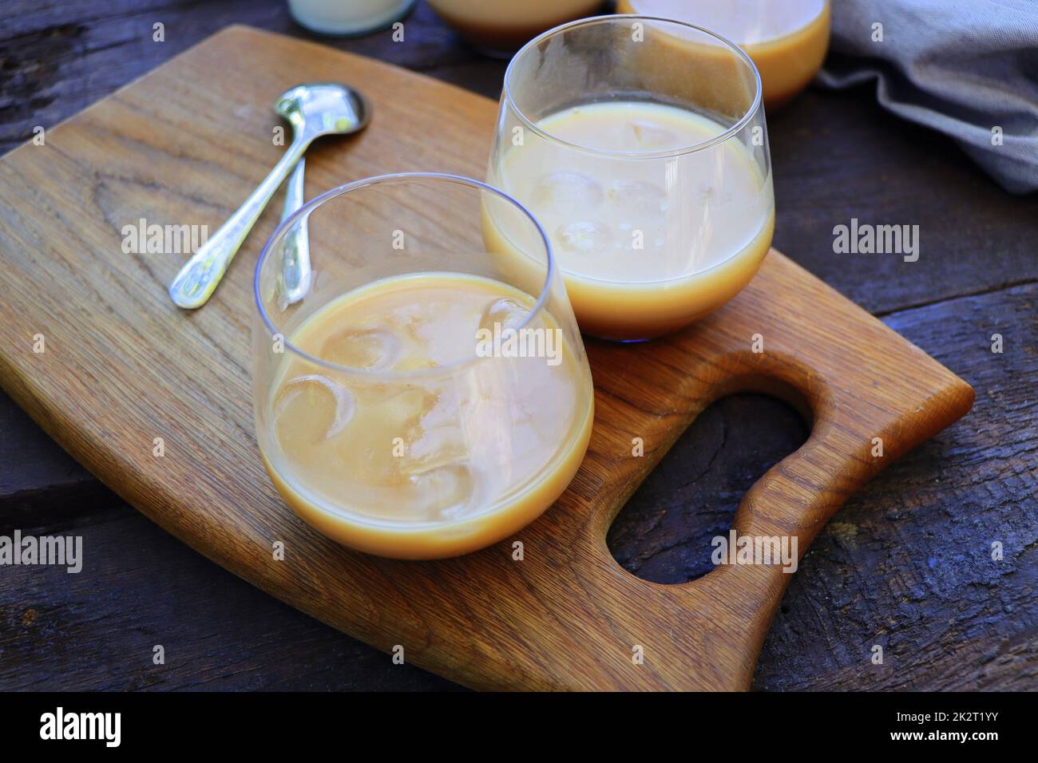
Prompt: the depth at the spot at pixel x=39, y=167 (centimetres)?
Response: 57.5 centimeters

Prompt: How distant is the clear drinking glass located at x=418, y=369 from the metal spoon located at x=307, y=127 (centimetres)?
Response: 20.4 centimeters

Prompt: The second clear glass located at x=637, y=168 — depth (centimetres)?
Response: 46.1 centimeters

Prompt: In this photo, does the metal spoon located at x=307, y=127 lie less than 40 centimeters from the point the shot was taken from?
Response: no

Prompt: I'd like to know the distance between the ice cube located at x=311, y=409 and the second clear glass located at x=637, y=168. Give it in centimetres.
Response: 12.2 centimeters

Prompt: Tell me how far into the scene the clear drinking glass located at x=418, y=369 sits, measured from the camera. Give it in centimetres.
Response: 40.6 centimeters

